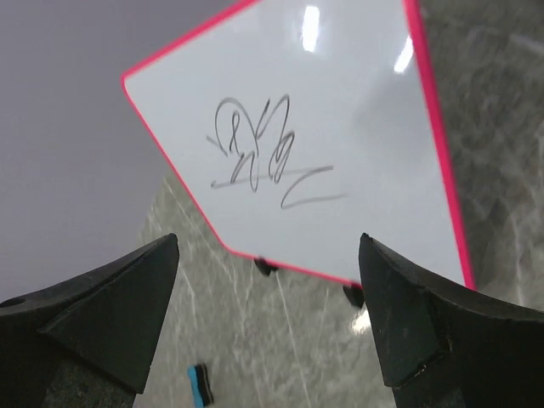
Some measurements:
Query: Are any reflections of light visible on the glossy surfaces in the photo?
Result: Yes, bright reflections of light are visible on the shiny surfaces.
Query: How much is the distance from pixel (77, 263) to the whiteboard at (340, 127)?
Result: As the crow flies, pixel (77, 263) to the whiteboard at (340, 127) is 83.4 cm.
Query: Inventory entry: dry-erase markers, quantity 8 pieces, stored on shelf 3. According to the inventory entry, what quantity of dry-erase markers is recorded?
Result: The recorded quantity of dry-erase markers is 8 pieces.
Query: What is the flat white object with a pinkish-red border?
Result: A whiteboard
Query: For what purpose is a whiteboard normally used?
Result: It is normally used for writing or drawing with erasable markers.
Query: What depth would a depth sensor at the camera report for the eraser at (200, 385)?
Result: The image puts the eraser at (200, 385) at a depth of 59.7 cm.
